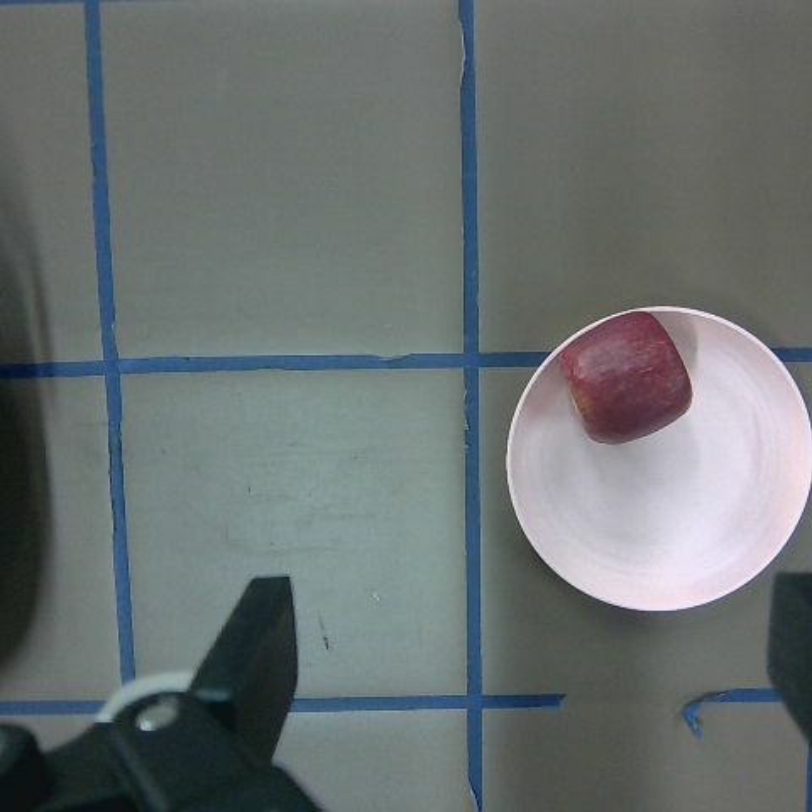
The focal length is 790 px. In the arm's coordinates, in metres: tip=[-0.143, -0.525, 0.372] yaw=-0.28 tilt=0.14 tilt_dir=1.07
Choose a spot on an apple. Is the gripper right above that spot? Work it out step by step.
Apple: pixel (630, 376)
Spot straight below the gripper: (487, 421)
Error right in the image: about 0.079 m
Error up in the image: about 0.032 m
Image right, in the arm's axes = (cos(yaw), sin(yaw)) = (cos(-0.28), sin(-0.28)) = (0.961, -0.276)
Image up, in the arm's axes = (-sin(yaw), cos(yaw)) = (0.276, 0.961)
Move = error right * image right + error up * image up = 0.079 * (0.961, -0.276) + 0.032 * (0.276, 0.961) = (0.085, 0.009) m
Goal = tip + move = (-0.143, -0.525) + (0.085, 0.009) = (-0.058, -0.516) m
Length of the move = sqrt(0.085^2 + 0.009^2) = 0.085 m
Lined up (within 0.02 m)? 0.085 >= 0.02, so no
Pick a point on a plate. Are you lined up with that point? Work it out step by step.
Plate: pixel (665, 525)
Spot straight below the gripper: (487, 421)
Error right in the image: about 0.118 m
Error up in the image: about -0.071 m
Image right, in the arm's axes = (cos(yaw), sin(yaw)) = (cos(-0.28), sin(-0.28)) = (0.961, -0.276)
Image up, in the arm's axes = (-sin(yaw), cos(yaw)) = (0.276, 0.961)
Move = error right * image right + error up * image up = 0.118 * (0.961, -0.276) + (-0.071) * (0.276, 0.961) = (0.094, -0.101) m
Goal = tip + move = (-0.143, -0.525) + (0.094, -0.101) = (-0.049, -0.626) m
Length of the move = sqrt(0.094^2 + (-0.101)^2) = 0.138 m
Lined up (within 0.02 m)? 0.138 >= 0.02, so no
